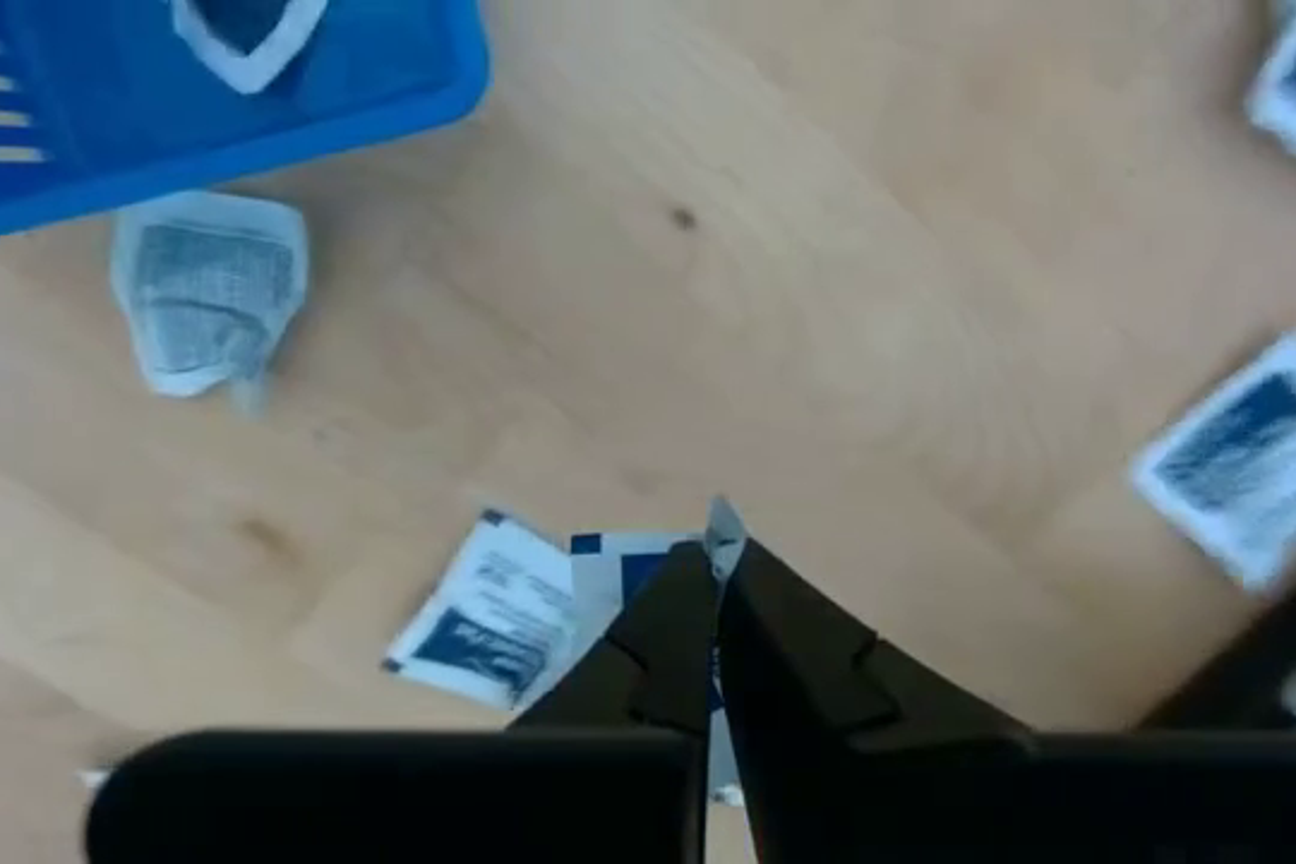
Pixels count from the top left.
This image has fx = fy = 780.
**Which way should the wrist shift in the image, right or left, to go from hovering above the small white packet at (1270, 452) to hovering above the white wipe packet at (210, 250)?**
left

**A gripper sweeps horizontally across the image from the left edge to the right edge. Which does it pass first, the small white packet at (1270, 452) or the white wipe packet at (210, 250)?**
the white wipe packet

